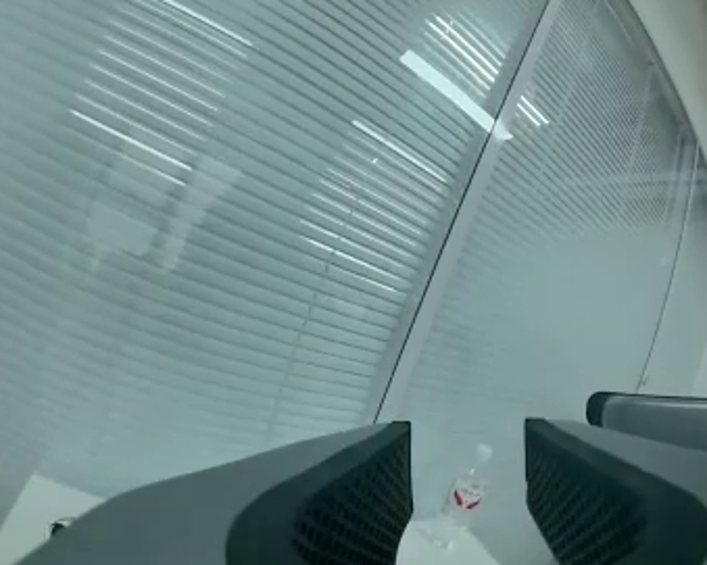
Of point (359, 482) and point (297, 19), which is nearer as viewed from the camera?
point (359, 482)

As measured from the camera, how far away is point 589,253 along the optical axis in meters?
0.670

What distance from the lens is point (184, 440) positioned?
0.466 m

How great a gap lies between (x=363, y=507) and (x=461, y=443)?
0.681 m

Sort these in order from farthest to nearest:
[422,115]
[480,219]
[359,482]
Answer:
[480,219] → [422,115] → [359,482]

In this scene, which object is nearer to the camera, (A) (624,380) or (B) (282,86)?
(B) (282,86)

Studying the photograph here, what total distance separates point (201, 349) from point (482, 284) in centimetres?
49.2

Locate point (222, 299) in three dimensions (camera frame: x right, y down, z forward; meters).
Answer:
(-0.184, 0.023, 0.455)

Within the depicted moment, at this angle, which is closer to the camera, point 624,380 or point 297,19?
point 297,19

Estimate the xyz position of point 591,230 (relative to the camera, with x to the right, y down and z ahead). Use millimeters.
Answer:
(615, -141, 660)

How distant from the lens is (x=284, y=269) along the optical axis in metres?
0.474

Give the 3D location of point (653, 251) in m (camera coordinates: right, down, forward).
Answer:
(1.063, -0.112, 0.789)

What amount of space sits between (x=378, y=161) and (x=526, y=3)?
0.550 meters

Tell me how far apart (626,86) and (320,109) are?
3.227ft

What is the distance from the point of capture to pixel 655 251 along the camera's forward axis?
79.5 centimetres

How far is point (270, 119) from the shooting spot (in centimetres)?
42.9

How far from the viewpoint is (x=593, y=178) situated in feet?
2.087

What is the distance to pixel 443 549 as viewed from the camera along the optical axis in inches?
20.11

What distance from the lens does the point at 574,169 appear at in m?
0.612

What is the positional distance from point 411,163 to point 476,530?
37.40 inches

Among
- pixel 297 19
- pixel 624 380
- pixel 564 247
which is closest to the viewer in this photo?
pixel 297 19

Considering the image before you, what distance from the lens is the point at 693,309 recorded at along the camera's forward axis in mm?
1013

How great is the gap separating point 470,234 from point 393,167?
0.632 ft
